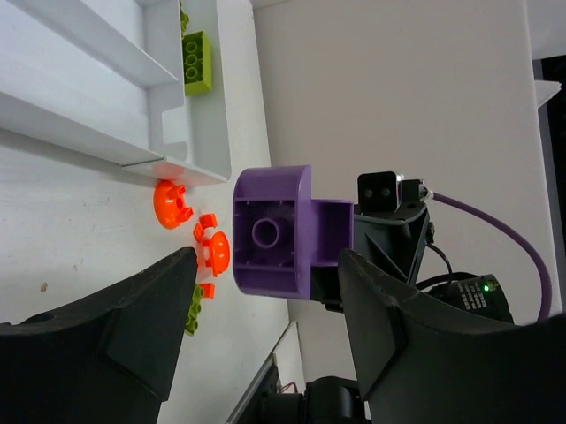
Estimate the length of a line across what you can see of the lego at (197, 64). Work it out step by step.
True size ~ 6.6 cm
Edges: (196, 33), (199, 94)
Size in pixels = sqrt((199 - 196)**2 + (94 - 33)**2) = 61 px
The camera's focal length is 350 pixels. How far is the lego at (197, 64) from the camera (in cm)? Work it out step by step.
Distance = focal length * true size / size in pixels = 350 * 6.6 / 61 = 37.9 cm
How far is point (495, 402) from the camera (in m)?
0.048
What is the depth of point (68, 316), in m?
0.074
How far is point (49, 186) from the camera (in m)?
0.208
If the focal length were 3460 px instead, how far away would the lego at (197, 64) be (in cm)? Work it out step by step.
Distance = focal length * true size / size in pixels = 3460 * 6.6 / 61 = 374.4 cm
